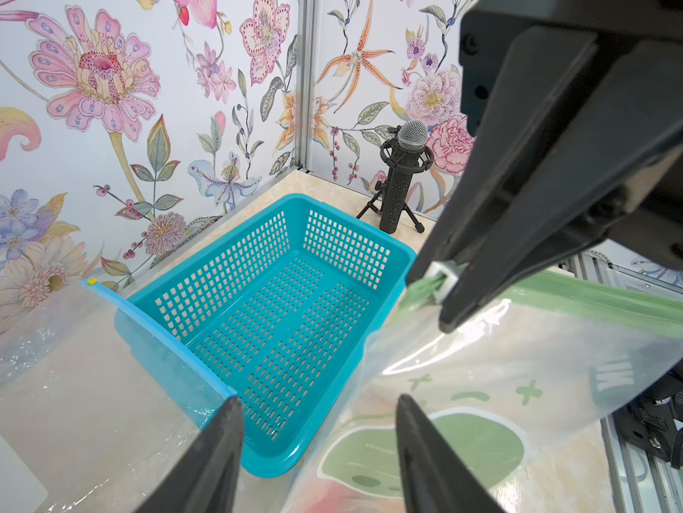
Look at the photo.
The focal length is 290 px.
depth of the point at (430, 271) 3.4 inches or so.
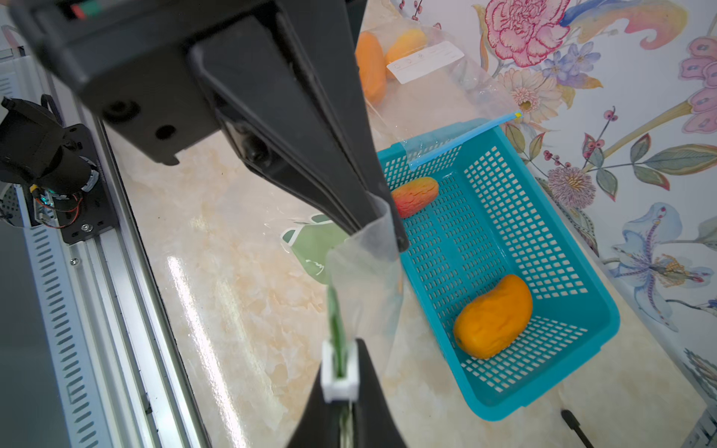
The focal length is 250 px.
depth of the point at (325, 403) 2.6 inches or so.
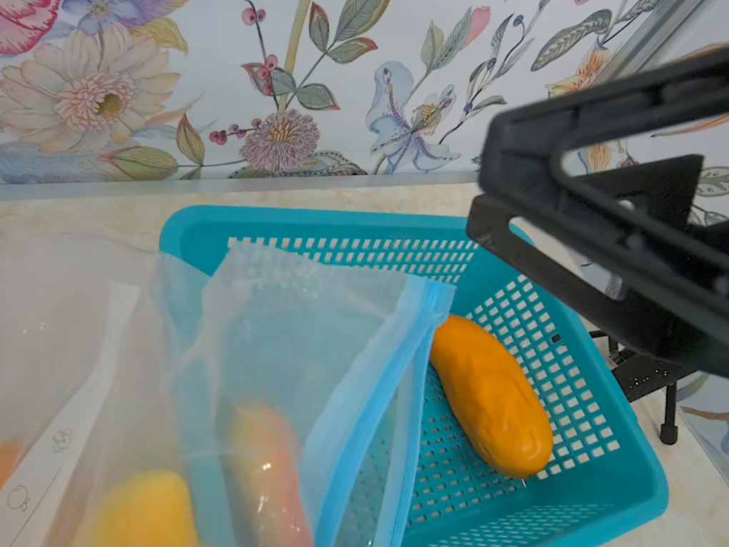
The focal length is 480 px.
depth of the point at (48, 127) 14.9 inches or so.
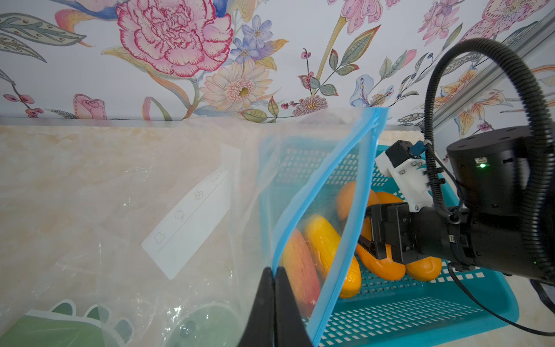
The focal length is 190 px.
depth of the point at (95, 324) 8.8 inches or so.
